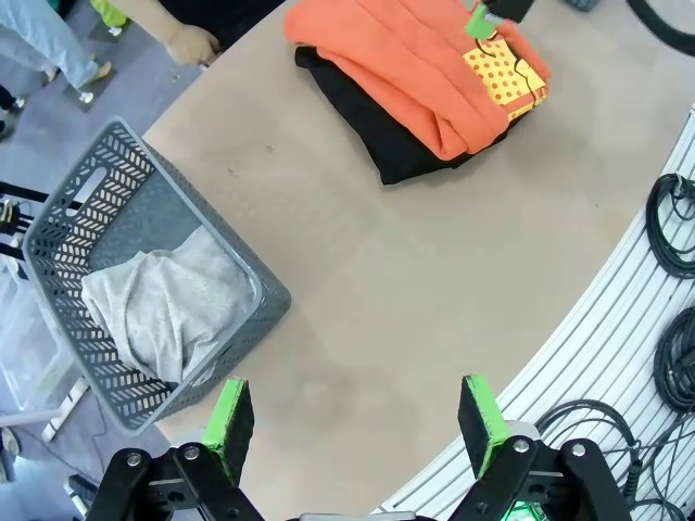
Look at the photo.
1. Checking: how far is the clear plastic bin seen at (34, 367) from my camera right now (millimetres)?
About 1495 millimeters.
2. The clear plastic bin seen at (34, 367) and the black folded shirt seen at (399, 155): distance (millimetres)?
About 2085 millimeters.
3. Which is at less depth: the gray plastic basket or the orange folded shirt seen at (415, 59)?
The orange folded shirt.
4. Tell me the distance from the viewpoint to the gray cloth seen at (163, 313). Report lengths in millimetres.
About 351 millimeters.
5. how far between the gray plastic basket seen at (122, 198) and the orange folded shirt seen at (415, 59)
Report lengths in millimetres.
About 428 millimeters.
